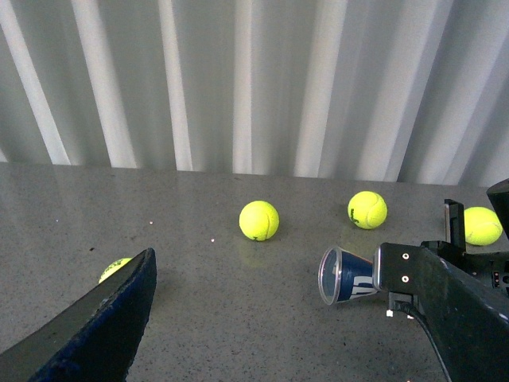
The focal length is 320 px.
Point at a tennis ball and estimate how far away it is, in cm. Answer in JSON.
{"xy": [258, 219], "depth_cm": 52.2}
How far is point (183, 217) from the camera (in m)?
0.598
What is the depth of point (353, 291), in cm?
37.4
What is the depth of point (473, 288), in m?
0.078
